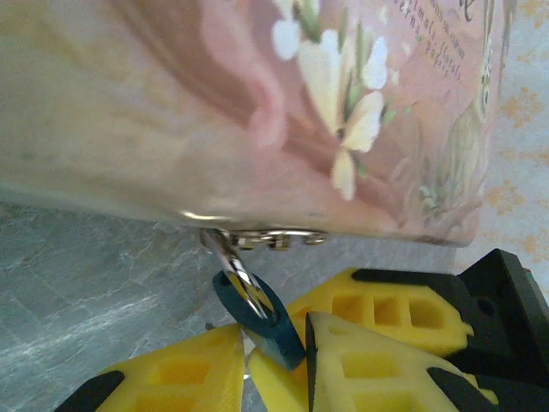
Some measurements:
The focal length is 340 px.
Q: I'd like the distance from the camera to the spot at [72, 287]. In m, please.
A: ~0.123 metres
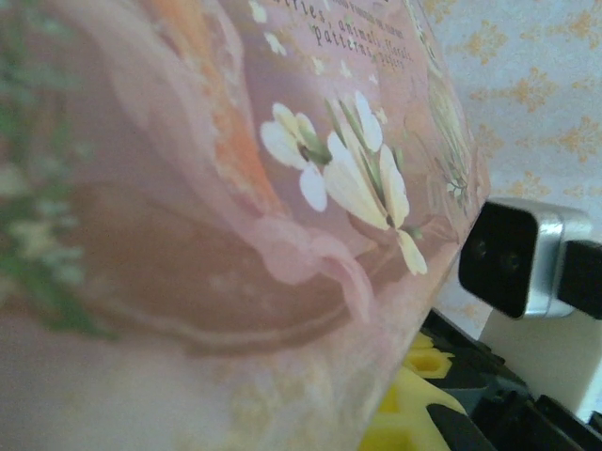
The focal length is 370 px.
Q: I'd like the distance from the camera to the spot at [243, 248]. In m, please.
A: ~0.059 metres
